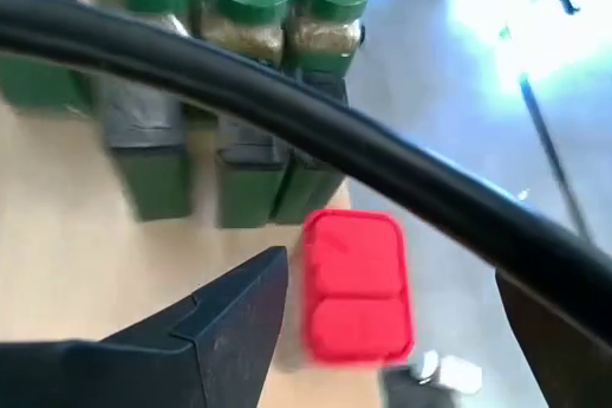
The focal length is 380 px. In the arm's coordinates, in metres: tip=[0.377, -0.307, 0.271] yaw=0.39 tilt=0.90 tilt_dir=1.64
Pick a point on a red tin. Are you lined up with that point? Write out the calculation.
Red tin: pixel (357, 289)
Where the gripper would land if lowered straight down: (340, 295)
Offset right in the image: about 0.007 m
Offset up in the image: about 0.004 m
Image right, in the arm's axes = (cos(yaw), sin(yaw)) = (cos(0.39), sin(0.39)) = (0.925, 0.380)
Image up, in the arm's axes = (-sin(yaw), cos(yaw)) = (-0.380, 0.925)
Move = offset right * image right + offset up * image up = 0.007 * (0.925, 0.380) + 0.004 * (-0.380, 0.925) = (0.005, 0.006) m
Target = tip + move = (0.377, -0.307) + (0.005, 0.006) = (0.382, -0.301) m
Distance to move = sqrt(0.005^2 + 0.006^2) = 0.008 m
Lined up (within 0.02 m)? 0.008 < 0.02, so yes
